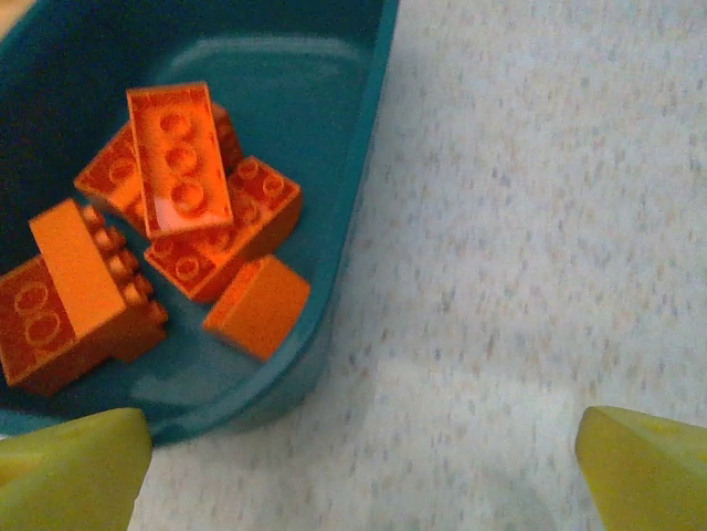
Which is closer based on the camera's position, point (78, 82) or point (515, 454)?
point (515, 454)

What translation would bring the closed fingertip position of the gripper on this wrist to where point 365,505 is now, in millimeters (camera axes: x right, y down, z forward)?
(2, 44, 51)

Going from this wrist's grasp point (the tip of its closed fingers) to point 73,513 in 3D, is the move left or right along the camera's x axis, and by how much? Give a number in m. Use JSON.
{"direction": "left", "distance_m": 0.048}

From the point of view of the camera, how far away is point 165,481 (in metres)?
0.15

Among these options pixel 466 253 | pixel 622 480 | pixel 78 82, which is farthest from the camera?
pixel 78 82

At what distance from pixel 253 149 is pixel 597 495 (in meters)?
0.20

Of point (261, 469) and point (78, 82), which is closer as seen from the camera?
point (261, 469)

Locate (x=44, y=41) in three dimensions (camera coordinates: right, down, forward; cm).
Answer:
(-13.9, -10.2, 19.2)

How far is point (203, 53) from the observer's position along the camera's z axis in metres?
0.25

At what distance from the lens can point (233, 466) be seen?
0.15 meters

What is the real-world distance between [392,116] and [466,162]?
1.90 inches

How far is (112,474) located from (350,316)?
107 mm

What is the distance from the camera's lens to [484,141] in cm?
21.2

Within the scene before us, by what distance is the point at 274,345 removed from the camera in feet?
0.49

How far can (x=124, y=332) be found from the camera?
160 millimetres

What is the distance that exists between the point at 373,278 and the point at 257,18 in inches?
6.26

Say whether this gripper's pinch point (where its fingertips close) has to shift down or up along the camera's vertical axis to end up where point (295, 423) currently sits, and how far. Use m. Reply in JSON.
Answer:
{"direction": "down", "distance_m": 0.022}

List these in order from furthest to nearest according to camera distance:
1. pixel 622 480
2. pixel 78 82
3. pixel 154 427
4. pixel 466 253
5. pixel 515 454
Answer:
pixel 78 82, pixel 466 253, pixel 515 454, pixel 154 427, pixel 622 480

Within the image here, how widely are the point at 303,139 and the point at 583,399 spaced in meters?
0.17

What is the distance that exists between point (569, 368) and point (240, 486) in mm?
125

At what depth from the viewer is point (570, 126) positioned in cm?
21.1

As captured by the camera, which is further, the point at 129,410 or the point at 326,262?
the point at 326,262

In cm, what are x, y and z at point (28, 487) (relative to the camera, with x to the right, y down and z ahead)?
(-4.7, 3.1, 6.1)

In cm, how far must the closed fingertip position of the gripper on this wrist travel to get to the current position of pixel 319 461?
6.9

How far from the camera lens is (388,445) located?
152mm

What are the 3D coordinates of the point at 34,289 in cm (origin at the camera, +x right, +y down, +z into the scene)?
(-12.6, 0.8, 16.8)

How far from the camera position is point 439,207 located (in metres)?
0.20
